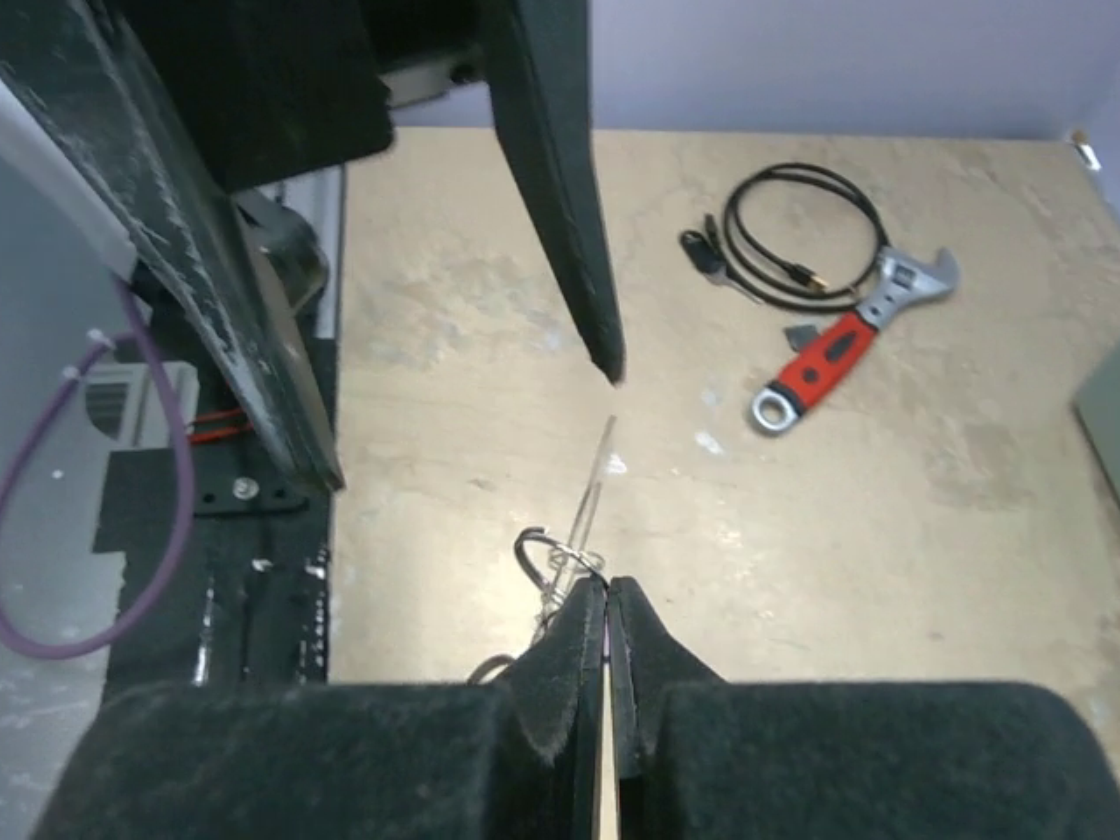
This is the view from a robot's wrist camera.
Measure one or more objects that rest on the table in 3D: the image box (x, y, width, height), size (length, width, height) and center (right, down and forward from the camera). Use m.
1. red adjustable wrench: [749, 247, 212, 189]; [0.232, 0.057, 0.019]; [0.224, -0.071, 0.578] m

